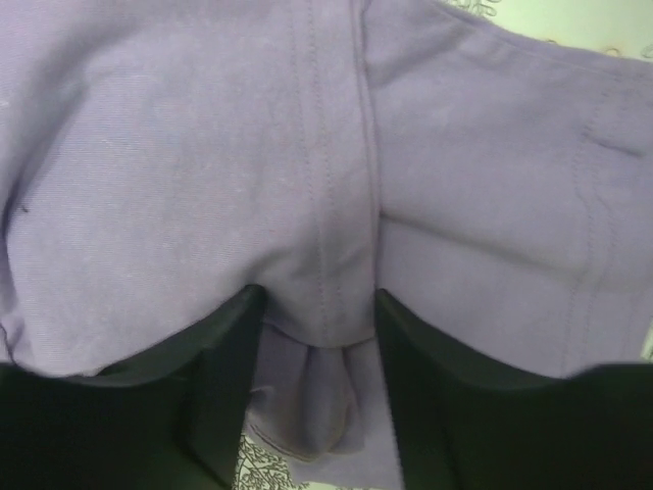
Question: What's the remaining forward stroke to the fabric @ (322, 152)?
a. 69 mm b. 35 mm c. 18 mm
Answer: b.

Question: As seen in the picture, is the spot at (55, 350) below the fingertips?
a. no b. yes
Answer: b.

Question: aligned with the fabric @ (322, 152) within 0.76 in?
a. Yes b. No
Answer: b.

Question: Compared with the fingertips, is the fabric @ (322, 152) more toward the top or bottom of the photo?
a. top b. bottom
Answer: a.

